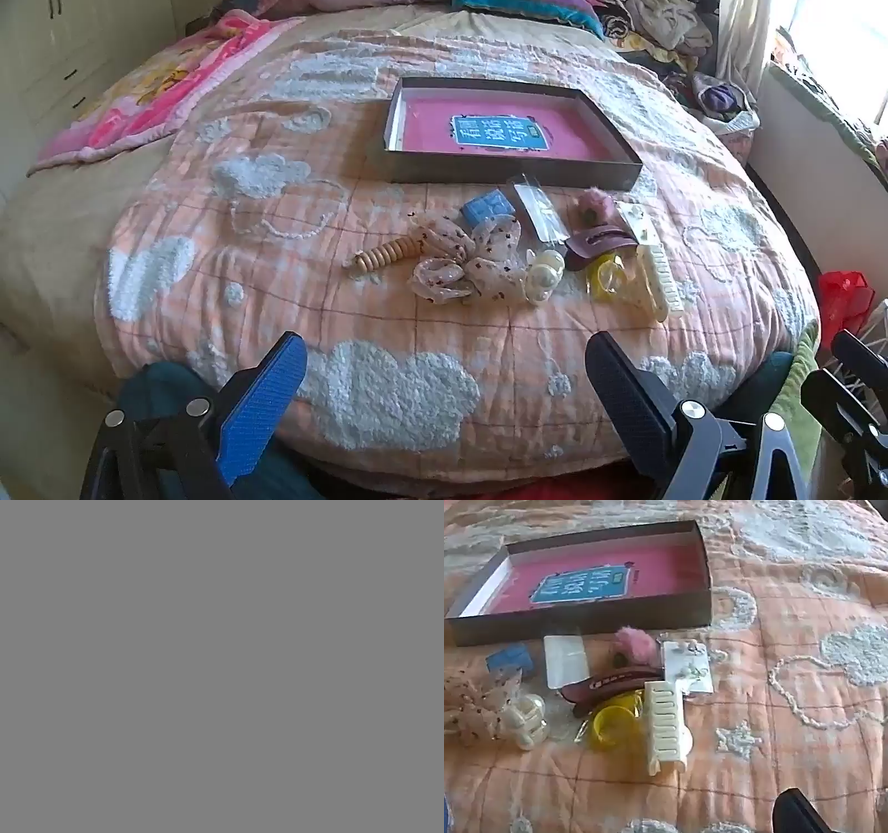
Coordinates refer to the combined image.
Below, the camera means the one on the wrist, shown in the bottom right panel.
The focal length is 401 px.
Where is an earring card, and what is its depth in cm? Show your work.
Pixel: (688, 660)
Endpoints: (663, 669), (709, 665)
Apparent span = √((709 − 663)² + (669 − 665)²) = 46 px
True span ≈ 4.1 cm
Depth = focal length × true span ÷ apparent span = 401 × 4.1 ÷ 46 = 35.7 cm
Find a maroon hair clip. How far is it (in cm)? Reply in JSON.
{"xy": [607, 685], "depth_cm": 33.8}
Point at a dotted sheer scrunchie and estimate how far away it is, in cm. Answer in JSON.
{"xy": [463, 713], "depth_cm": 32.9}
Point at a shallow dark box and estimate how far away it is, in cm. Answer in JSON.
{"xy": [575, 626], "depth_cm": 41.4}
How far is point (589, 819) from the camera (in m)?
0.276
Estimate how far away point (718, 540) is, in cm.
56.0
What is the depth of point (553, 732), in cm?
33.7
